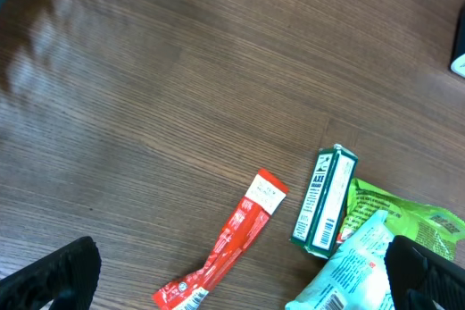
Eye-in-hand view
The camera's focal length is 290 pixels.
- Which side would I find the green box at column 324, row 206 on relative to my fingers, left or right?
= right
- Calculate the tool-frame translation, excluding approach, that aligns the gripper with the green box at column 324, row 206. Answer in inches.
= right: 2.8 and down: 3.3
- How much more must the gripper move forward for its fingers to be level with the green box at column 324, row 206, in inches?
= 5.3
